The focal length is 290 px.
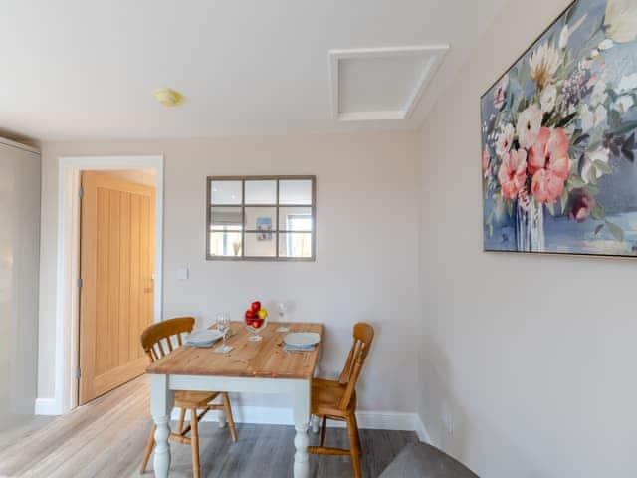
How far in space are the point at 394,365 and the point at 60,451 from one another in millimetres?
2468

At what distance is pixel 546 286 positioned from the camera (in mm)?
920

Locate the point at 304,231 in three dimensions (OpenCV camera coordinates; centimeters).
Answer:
(-12, -6, 245)

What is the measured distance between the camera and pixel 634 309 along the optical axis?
0.66 metres

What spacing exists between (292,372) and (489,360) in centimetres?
90

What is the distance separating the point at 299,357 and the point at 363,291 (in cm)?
90

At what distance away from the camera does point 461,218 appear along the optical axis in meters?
1.54

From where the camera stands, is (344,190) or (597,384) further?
(344,190)

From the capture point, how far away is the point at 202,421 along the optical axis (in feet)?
7.93

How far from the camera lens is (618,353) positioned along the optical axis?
69 cm

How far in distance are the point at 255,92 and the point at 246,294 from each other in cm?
153

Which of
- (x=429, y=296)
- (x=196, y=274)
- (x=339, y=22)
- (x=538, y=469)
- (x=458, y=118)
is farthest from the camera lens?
(x=196, y=274)

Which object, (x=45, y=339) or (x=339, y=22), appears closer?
(x=339, y=22)

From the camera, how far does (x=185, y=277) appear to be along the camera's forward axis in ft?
8.21

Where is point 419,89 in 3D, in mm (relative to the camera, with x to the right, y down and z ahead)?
(609, -903, 1772)

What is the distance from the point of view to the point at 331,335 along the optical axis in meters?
2.40

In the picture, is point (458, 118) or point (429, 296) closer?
point (458, 118)

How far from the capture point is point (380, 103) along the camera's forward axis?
202cm

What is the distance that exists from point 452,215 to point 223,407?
6.60ft

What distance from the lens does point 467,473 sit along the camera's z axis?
0.82m

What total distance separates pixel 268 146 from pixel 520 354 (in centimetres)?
221

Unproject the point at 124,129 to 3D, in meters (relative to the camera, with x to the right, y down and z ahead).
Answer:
(-1.57, -0.89, 2.39)

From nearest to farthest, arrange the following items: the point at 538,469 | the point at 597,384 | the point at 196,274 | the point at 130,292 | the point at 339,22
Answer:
1. the point at 597,384
2. the point at 538,469
3. the point at 339,22
4. the point at 196,274
5. the point at 130,292
